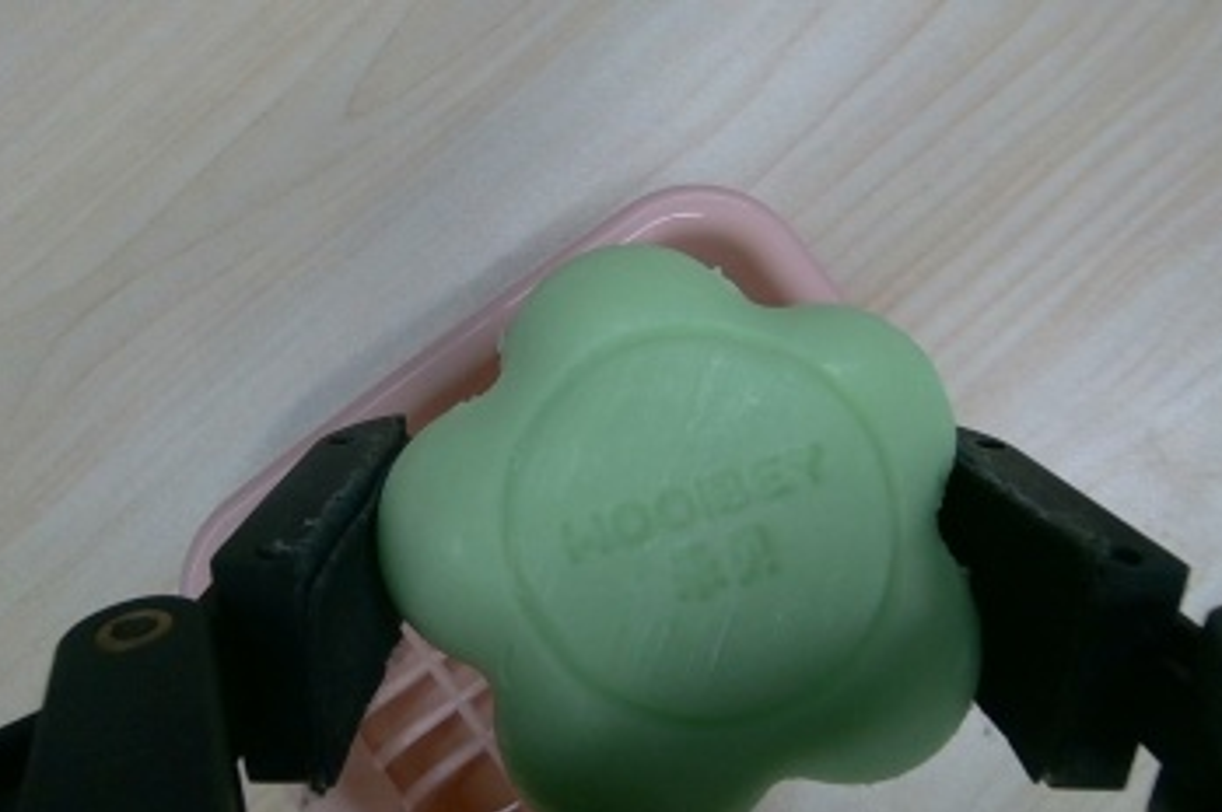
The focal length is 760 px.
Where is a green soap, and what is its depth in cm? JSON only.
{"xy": [663, 547], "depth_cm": 7.1}
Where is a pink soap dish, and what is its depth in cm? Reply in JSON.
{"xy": [425, 789], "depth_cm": 13.5}
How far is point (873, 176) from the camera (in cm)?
16.0
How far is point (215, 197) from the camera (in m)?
0.16
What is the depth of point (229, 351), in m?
0.16
